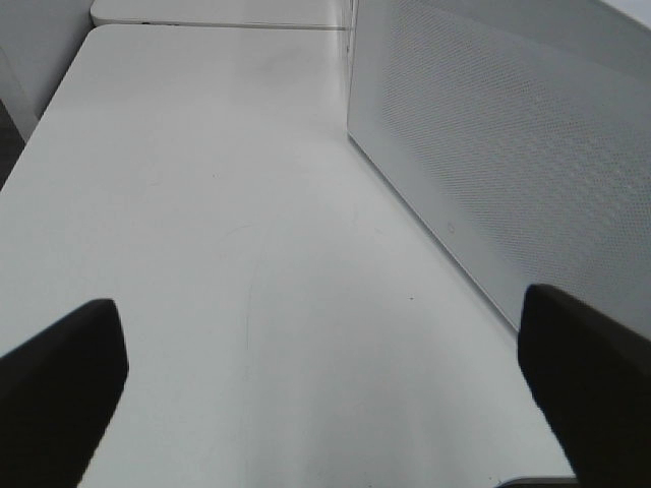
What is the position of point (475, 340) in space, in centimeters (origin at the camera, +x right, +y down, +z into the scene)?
(11.9, 9.2, 39.4)

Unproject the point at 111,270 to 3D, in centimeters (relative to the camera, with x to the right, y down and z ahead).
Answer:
(-18.0, 4.2, 42.7)

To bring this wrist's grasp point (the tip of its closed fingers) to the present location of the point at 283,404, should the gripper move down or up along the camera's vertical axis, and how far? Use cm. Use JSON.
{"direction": "down", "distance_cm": 9.7}

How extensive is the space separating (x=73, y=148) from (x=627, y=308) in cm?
51.1

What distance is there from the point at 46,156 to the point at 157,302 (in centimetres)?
22.9

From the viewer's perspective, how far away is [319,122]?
1.858 ft

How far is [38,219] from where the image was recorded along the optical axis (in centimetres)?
46.4

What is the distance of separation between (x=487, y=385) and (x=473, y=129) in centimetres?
18.7

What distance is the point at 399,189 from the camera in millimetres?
489

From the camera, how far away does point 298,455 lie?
334mm

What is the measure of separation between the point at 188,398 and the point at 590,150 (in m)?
0.304

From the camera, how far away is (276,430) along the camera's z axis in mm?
345

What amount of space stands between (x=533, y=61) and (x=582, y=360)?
24.2 cm

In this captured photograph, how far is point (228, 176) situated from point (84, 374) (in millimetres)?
413

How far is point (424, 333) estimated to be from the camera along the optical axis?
0.396 meters

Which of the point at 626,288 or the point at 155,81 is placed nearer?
the point at 626,288

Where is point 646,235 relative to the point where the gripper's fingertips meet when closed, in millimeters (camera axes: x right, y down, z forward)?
(171, -25, 148)

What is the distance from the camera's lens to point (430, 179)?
43.1cm

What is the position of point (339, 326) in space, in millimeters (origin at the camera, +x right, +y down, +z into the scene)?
(12, 83, 397)

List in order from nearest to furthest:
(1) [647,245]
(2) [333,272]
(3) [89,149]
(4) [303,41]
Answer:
1. (1) [647,245]
2. (2) [333,272]
3. (3) [89,149]
4. (4) [303,41]

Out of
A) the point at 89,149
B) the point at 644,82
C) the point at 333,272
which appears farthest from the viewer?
the point at 89,149

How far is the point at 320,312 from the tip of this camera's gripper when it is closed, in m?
0.288

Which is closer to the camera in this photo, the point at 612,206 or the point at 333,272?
the point at 612,206

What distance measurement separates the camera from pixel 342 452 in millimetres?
336

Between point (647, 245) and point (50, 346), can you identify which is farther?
point (647, 245)

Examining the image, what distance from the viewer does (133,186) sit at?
1.619 ft

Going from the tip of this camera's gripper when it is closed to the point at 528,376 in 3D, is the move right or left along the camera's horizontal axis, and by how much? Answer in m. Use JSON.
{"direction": "right", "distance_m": 0.049}
